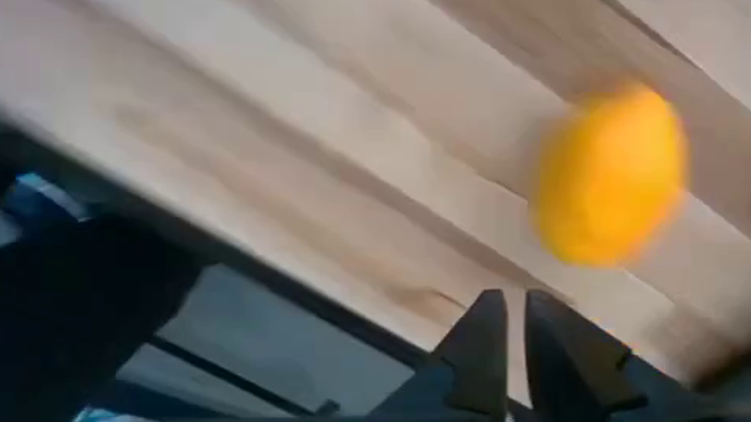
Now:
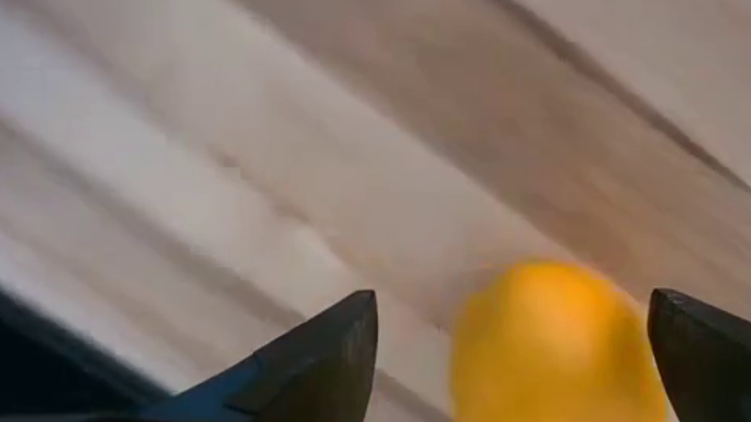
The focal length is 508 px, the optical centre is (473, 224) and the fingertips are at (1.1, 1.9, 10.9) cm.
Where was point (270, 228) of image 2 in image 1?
[379, 118]
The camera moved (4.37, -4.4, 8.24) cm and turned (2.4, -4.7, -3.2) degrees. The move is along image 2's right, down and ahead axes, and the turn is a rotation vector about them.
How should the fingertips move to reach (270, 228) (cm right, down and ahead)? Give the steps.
Same point in image 1: (379, 118)
Lens distortion: small
Without the rotation = (379, 118) rotated by (-2.4, 4.7, 3.2) degrees = (427, 137)
Disparity in x = 427 - 270 = 157 px
Pixels from centre = 427 - 473 = -46 px
Depth = (focal length * move right - pixels from centre * move ahead) / disparity = (508 * 4.37 - (-46) * 8.24) / 157 = (2219.96 - (-379.04)) / 157 = 2599 / 157 = 16.6 cm
Right of the camera = (x - centre x) * depth / focal length = (270 - 473) * 16.6 / 508 = -6.6 cm
Down from the camera = (y - centre y) * depth / focal length = (228 - 224) * 16.6 / 508 = 0.1 cm
Offset = (right, down, depth) - fingertips = (-6.6, 0.1, 16.6) - (1.1, 1.9, 10.9) = (-7.7, -1.8, 5.7) cm
Between the fingers? no
